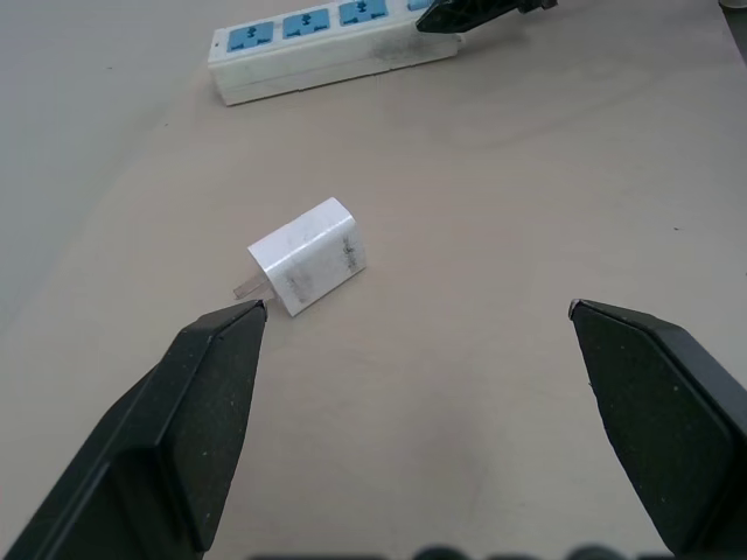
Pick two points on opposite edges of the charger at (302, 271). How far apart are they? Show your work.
Physical span ≈ 3.8 cm
Endpoints: (277, 229), (319, 298)
Apparent span = √((319 − 277)² + (298 − 229)²) = 81 px
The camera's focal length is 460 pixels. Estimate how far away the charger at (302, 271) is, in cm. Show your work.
Distance = focal length × physical span ÷ apparent span = 460 × 3.8 ÷ 81 = 21.6 cm
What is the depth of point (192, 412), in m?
0.064
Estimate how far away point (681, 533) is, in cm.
6.6
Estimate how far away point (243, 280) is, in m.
0.238
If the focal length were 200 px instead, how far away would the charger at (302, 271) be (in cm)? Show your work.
Distance = focal length × physical span ÷ apparent span = 200 × 3.8 ÷ 81 = 9.4 cm
